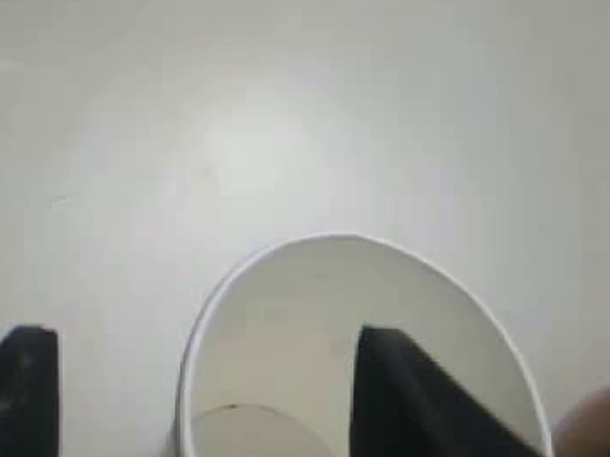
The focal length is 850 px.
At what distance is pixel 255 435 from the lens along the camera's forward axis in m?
0.242

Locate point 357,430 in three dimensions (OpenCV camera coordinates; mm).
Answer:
(7, 27, 120)

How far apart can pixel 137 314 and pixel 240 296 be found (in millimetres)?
73

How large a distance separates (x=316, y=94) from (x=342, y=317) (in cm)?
12.9

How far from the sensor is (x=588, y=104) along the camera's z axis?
0.355 m

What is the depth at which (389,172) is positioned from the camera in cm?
30.6

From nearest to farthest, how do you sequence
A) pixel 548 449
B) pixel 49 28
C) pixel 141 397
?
pixel 548 449, pixel 141 397, pixel 49 28

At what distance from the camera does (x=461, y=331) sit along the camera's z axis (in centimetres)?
19.1

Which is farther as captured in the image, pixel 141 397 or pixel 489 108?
pixel 489 108

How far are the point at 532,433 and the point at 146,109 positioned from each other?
167 millimetres

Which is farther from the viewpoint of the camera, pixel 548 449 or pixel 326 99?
pixel 326 99

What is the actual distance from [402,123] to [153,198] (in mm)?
103

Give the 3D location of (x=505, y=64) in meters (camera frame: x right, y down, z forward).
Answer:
(0.081, -0.067, 0.354)

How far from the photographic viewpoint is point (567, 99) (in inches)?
13.91

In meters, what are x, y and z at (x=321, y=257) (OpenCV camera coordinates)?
(0.003, 0.006, 0.187)

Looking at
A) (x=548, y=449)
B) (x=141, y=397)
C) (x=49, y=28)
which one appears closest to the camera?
(x=548, y=449)

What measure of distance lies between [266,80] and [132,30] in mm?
52

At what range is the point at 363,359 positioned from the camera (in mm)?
116

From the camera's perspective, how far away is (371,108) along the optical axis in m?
0.320

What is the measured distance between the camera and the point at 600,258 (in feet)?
1.030

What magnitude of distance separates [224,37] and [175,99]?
3.8 centimetres

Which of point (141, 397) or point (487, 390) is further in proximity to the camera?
point (141, 397)

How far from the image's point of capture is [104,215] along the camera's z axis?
0.261 meters
